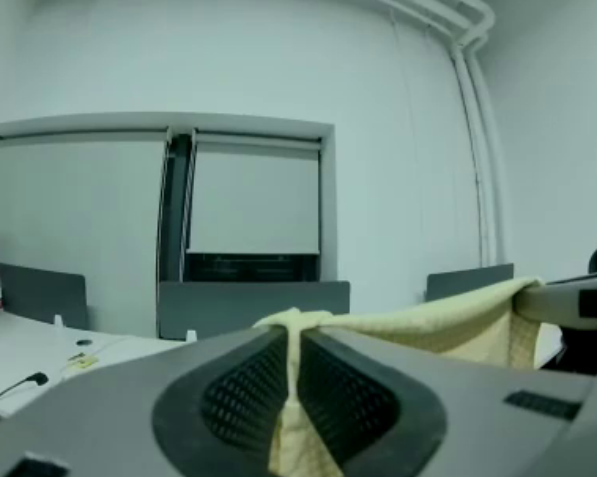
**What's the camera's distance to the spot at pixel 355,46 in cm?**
116.1 centimetres

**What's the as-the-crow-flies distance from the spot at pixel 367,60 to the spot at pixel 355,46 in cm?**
12.3 centimetres

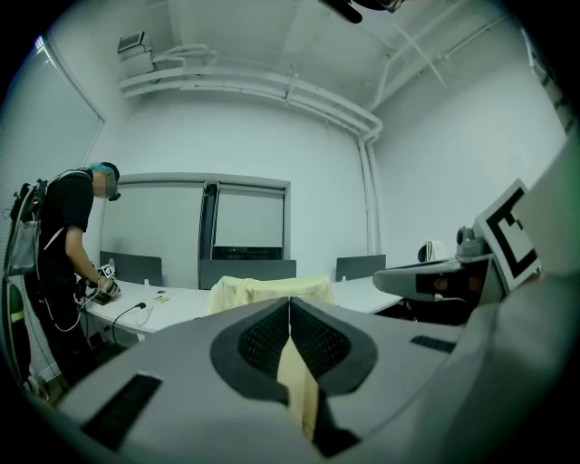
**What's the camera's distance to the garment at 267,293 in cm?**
27.4 centimetres

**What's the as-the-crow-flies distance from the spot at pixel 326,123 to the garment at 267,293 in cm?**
213.6 centimetres

